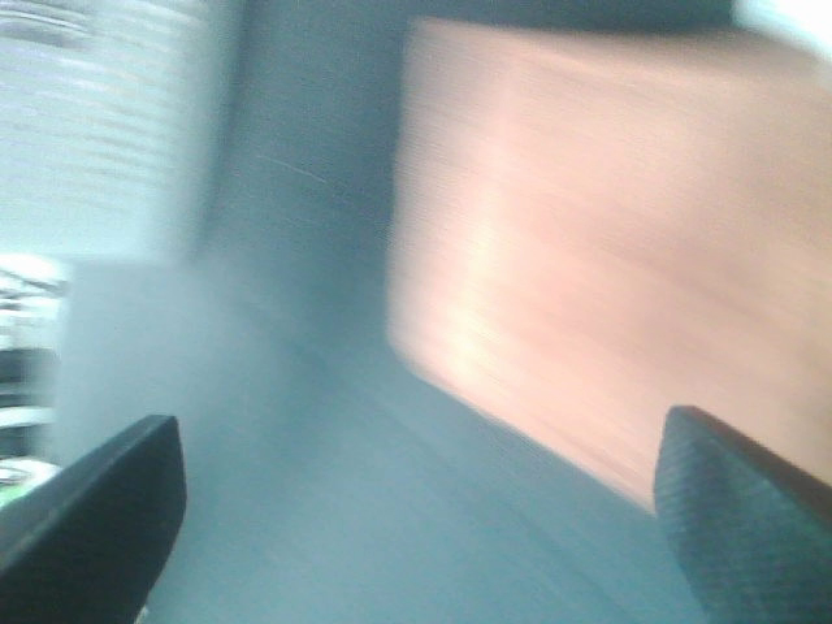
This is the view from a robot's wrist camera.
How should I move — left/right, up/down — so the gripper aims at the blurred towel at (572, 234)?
58 millimeters to the right; 7 millimeters up
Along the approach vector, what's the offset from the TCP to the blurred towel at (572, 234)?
approx. 122 millimeters
